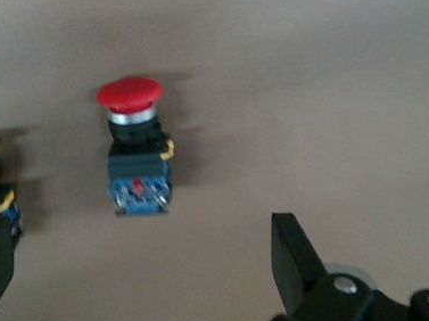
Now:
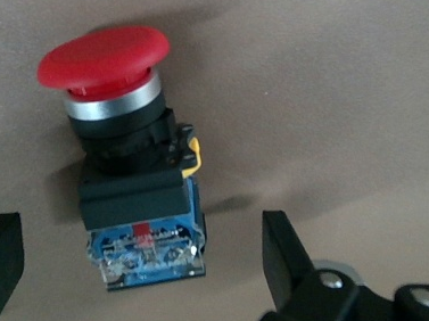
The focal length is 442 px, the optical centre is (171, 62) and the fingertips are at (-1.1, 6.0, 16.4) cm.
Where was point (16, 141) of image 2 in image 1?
[75, 130]
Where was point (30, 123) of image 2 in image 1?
[85, 121]
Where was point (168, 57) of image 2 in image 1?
[163, 96]
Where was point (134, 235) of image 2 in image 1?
[133, 185]
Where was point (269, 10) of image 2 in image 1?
[218, 75]
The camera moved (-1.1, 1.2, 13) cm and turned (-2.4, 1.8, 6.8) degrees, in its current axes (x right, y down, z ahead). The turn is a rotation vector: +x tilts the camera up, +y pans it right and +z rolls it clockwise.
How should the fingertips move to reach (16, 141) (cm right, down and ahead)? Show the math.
In image 1: (75, 130)
Lens distortion: small
Corrected for the turn = (75, 130) rotated by (2.4, -1.8, -6.8) degrees = (69, 123)
Disparity in x = 69 − 16 = 53 px
Pixels from centre = 69 − 171 = -102 px
Depth = (focal length × move right − pixels from centre × move ahead) / disparity = (442 × (-1.1) − (-102) × 13) / 53 = (-486.2 − (-1326)) / 53 = 839.8 / 53 = 15.8 cm
Right of the camera = (x − centre x) × depth / focal length = (16 − 171) × 15.8 / 442 = -5.5 cm
Down from the camera = (y − centre y) × depth / focal length = (141 − 62) × 15.8 / 442 = 2.8 cm
From the fingertips = (right, down, depth) − fingertips = (-5.5, 2.8, 15.8) − (-1.1, 6.0, 16.4) = (-4.4, -3.2, -0.6) cm
Would the fingertips close on that exact spot? no
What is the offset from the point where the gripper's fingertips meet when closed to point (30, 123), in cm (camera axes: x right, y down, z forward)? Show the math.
In image 1: (85, 121)
Lens distortion: small
Corrected for the turn = (85, 121) rotated by (2.4, -1.8, -6.8) degrees = (78, 113)
Disparity in x = 78 − 30 = 48 px
Pixels from centre = 78 − 171 = -93 px
Depth = (focal length × move right − pixels from centre × move ahead) / disparity = (442 × (-1.1) − (-93) × 13) / 48 = (-486.2 − (-1209)) / 48 = 722.8 / 48 = 15.1 cm
Right of the camera = (x − centre x) × depth / focal length = (30 − 171) × 15.1 / 442 = -4.8 cm
Down from the camera = (y − centre y) × depth / focal length = (123 − 62) × 15.1 / 442 = 2.1 cm
From the fingertips = (right, down, depth) − fingertips = (-4.8, 2.1, 15.1) − (-1.1, 6.0, 16.4) = (-3.7, -3.9, -1.3) cm
Would the fingertips close on that exact spot? no
